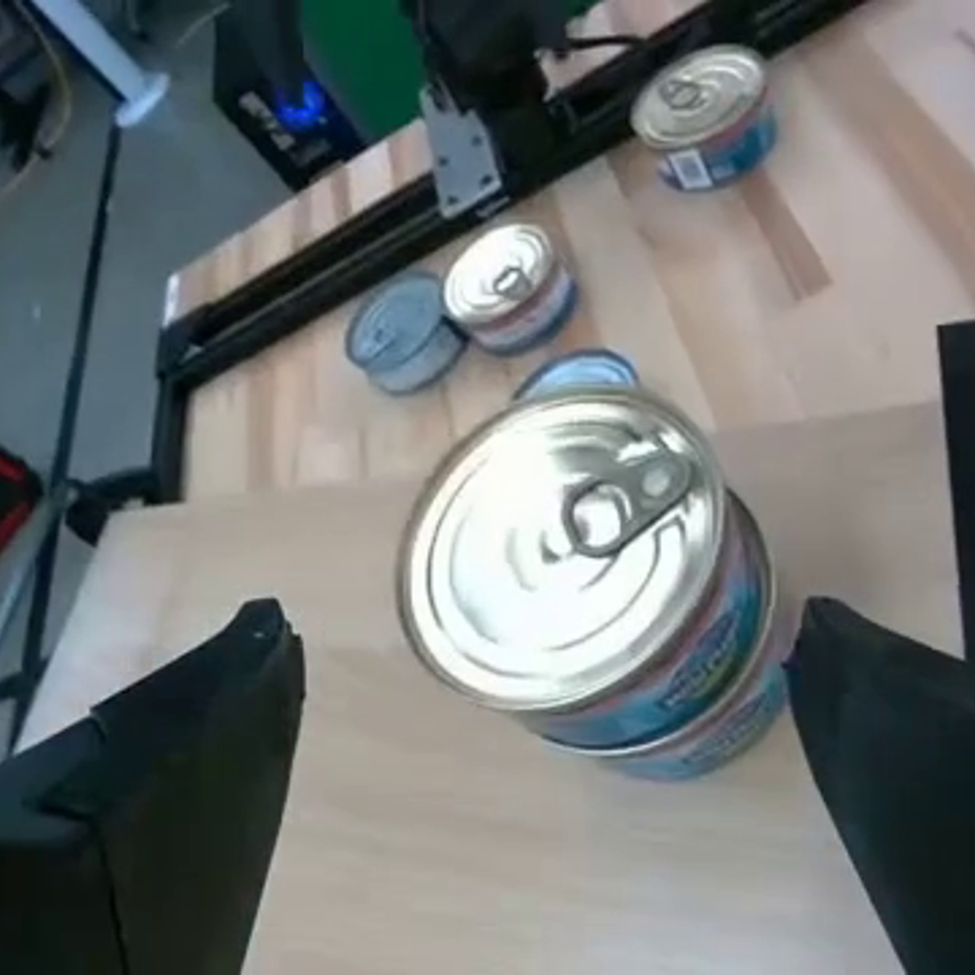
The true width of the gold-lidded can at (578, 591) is 0.082 metres.
